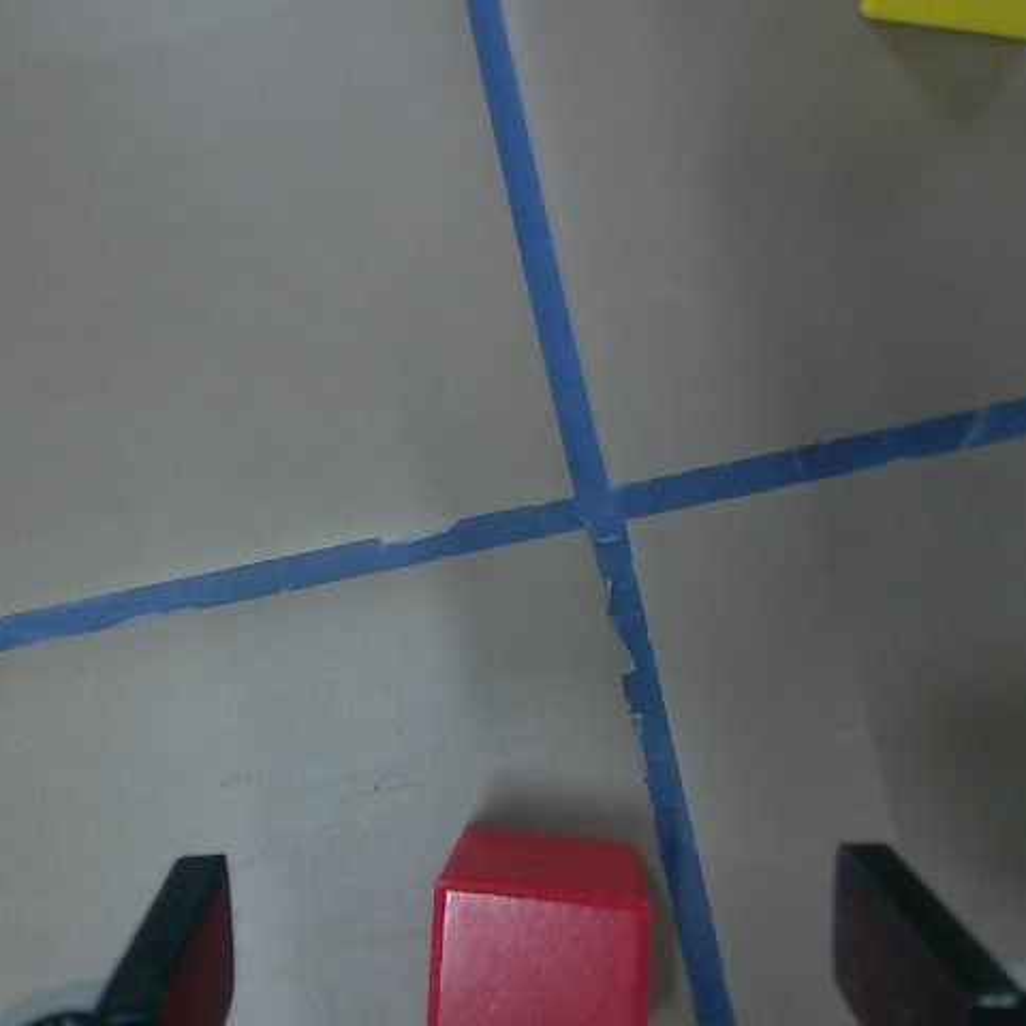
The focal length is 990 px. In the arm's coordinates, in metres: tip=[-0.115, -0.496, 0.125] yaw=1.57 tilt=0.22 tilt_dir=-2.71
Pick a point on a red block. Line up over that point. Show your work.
Red block: at (539, 918)
Where the gripper would land: (537, 758)
Gap right in the picture: about 0.000 m
Gap up in the picture: about -0.028 m
Picture right, in the arm's axes = (cos(yaw), sin(yaw)) = (cos(1.57), sin(1.57)) = (0.001, 1.000)
Picture up, in the arm's axes = (-sin(yaw), cos(yaw)) = (-1.000, 0.001)
Move = gap right * picture right + gap up * picture up = 0.000 * (0.001, 1.000) + (-0.028) * (-1.000, 0.001) = (0.028, 0.000) m
New position = tip + move = (-0.115, -0.496) + (0.028, 0.000) = (-0.087, -0.496) m
Length of the move = sqrt(0.028^2 + 0.000^2) = 0.028 m
Lined up before the move (within 0.02 m)? 0.028 >= 0.02, so no
